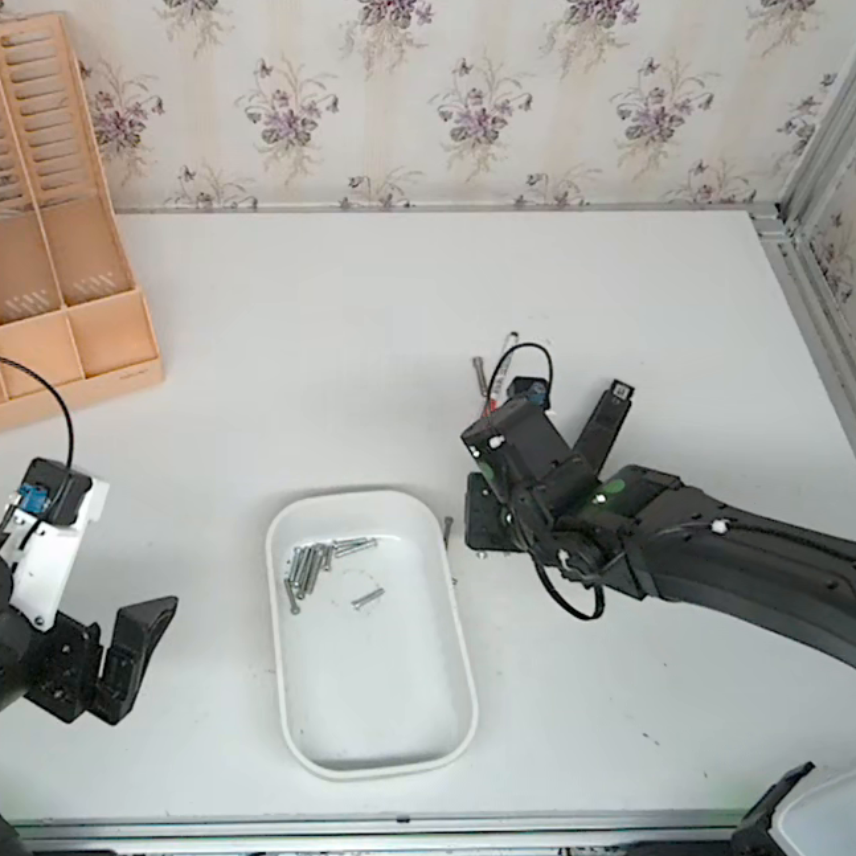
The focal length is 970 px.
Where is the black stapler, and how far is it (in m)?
(599, 433), 0.997 m
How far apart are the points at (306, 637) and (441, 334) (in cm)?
38.8
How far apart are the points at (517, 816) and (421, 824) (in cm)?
8.1
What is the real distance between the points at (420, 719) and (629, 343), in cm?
49.3
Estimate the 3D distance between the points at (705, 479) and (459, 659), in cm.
34.7
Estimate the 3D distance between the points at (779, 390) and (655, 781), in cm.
45.0
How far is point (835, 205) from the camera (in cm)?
121.5
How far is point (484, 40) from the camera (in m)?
1.096
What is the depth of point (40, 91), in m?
1.099
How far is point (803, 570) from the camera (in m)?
0.528
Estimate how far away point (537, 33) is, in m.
1.092
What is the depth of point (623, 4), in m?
1.069
